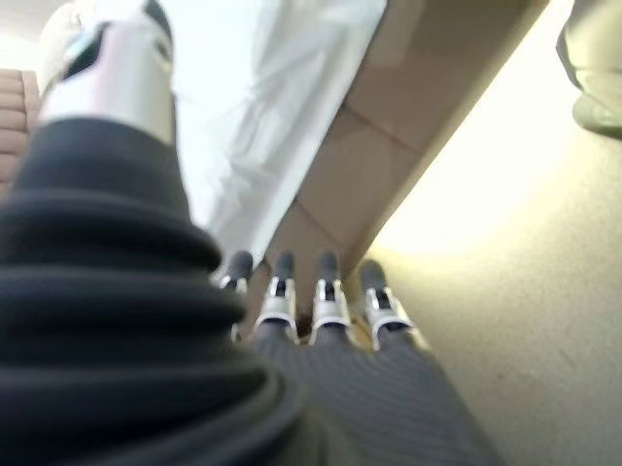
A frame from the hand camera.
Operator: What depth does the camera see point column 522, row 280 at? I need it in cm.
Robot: 54
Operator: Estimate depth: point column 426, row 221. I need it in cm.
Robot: 64
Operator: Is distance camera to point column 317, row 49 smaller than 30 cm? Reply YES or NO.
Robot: NO
